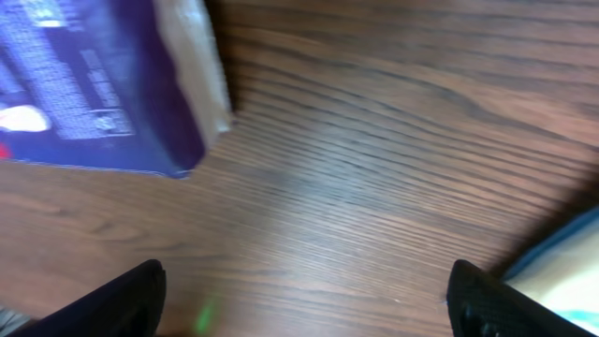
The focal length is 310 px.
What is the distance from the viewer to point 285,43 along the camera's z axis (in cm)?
12.7

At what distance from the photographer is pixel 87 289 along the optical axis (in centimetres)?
32.0

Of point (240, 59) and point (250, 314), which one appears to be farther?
point (250, 314)

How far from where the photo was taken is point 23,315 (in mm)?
408

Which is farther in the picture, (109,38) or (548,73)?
(548,73)

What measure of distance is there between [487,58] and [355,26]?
0.052 m

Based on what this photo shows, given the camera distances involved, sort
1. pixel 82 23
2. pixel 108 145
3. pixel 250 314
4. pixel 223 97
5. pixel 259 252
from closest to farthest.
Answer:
pixel 82 23
pixel 108 145
pixel 223 97
pixel 259 252
pixel 250 314

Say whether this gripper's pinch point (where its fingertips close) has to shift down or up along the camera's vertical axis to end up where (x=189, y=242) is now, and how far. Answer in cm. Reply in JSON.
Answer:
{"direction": "down", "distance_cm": 2.2}

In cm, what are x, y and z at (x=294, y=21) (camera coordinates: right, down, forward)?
(-0.3, -5.9, 12.1)

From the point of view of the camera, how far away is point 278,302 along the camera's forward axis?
0.254m

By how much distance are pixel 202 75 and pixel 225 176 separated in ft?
0.258

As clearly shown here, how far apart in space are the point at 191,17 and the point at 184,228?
15.8cm

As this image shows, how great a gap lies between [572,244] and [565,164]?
45 mm

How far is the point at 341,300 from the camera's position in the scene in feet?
0.765

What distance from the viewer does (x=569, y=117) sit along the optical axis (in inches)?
4.76

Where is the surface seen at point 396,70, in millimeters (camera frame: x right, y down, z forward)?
(39, -40, 124)

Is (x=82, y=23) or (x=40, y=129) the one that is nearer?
(x=82, y=23)

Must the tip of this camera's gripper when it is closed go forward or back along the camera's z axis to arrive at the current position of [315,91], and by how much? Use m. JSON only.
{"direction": "forward", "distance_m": 0.042}

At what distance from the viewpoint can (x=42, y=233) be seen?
0.267 metres

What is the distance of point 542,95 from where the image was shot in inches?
4.65

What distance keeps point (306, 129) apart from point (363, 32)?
0.051m

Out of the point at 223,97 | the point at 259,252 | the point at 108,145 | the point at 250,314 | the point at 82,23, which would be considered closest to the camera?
the point at 82,23

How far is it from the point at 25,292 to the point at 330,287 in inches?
14.89

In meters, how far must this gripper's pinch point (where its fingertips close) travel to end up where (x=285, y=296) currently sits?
0.166

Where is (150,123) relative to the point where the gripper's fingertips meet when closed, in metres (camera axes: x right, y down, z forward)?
(-0.048, -0.049, 0.003)

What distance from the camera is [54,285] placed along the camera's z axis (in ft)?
1.079

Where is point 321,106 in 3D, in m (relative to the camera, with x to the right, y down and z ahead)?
(0.010, -0.029, 0.140)
